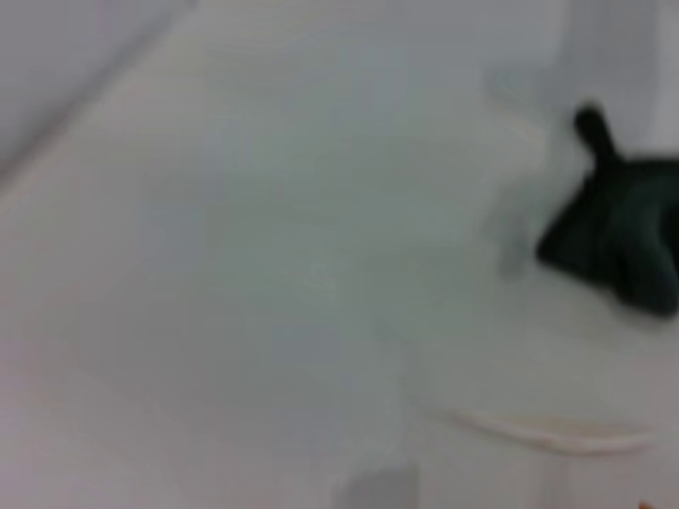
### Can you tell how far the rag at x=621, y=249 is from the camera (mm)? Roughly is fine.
306

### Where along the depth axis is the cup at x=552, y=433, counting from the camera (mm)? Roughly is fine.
276

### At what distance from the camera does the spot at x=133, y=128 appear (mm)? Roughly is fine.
404

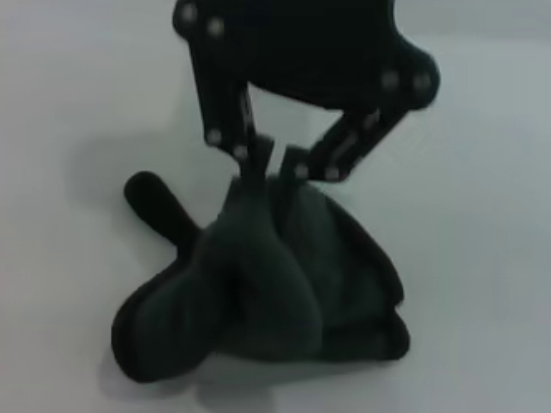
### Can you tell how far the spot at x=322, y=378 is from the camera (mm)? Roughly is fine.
359

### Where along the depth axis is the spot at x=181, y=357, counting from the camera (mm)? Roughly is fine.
330

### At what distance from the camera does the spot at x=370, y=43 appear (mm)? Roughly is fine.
290

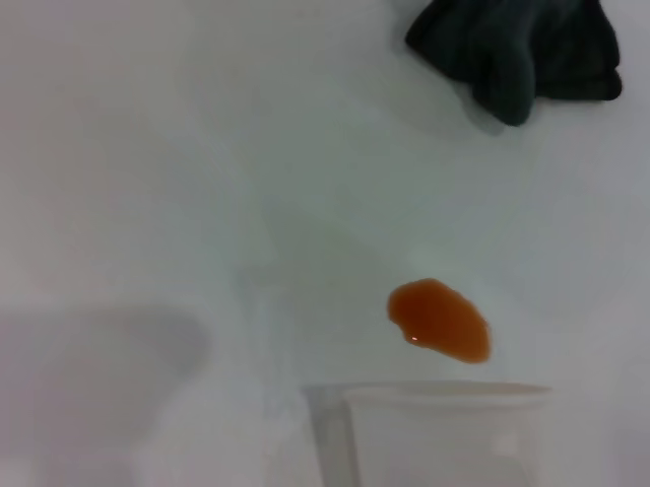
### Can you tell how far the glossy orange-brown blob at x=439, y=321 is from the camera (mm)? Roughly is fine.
269

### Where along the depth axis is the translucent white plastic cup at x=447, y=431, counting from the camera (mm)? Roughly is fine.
255

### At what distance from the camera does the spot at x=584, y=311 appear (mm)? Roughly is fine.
286

